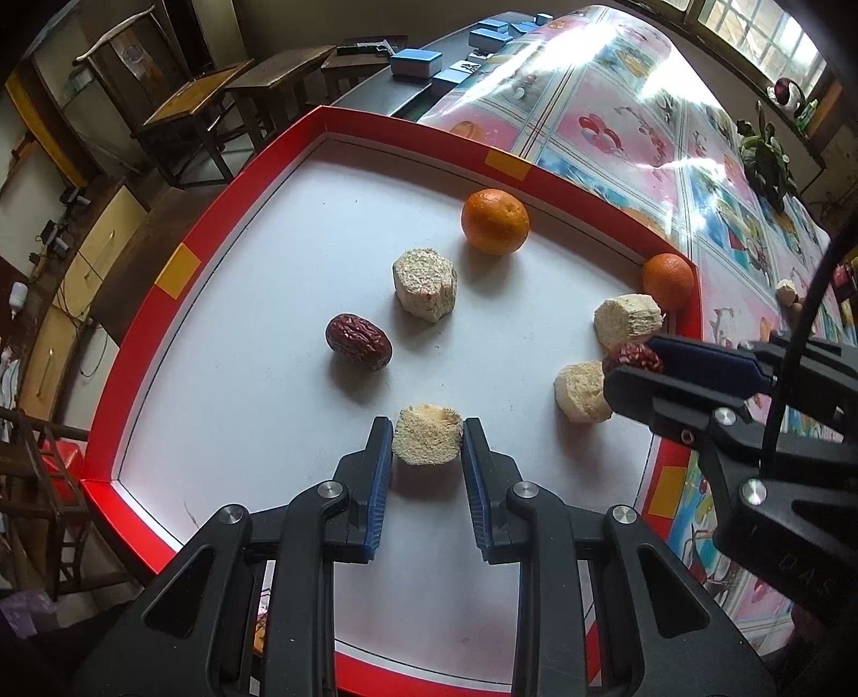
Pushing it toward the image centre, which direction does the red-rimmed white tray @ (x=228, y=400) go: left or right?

right

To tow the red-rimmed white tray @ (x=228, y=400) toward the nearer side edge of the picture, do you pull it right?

no

